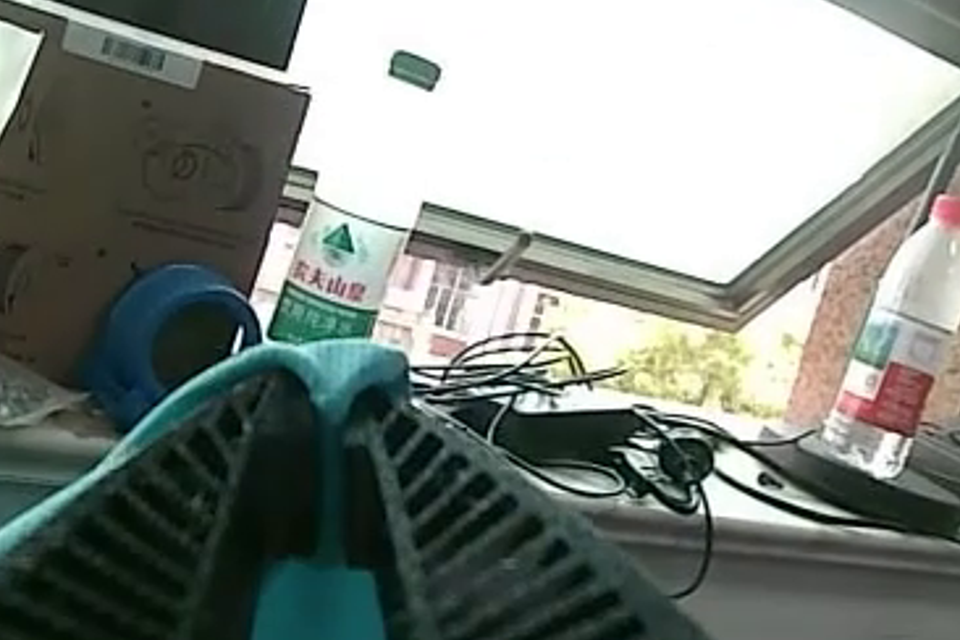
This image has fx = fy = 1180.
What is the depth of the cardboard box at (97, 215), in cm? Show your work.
Physical size ≈ 19.8 cm
Edges: (63, 382), (136, 30)
Apparent size = √((136 − 63)² + (382 − 30)²) = 359 px
Distance = focal length × physical size ÷ apparent size = 1180 × 19.8 ÷ 359 = 65.1 cm
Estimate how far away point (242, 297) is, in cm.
65.5
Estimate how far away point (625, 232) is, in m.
1.170
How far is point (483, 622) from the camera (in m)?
0.093
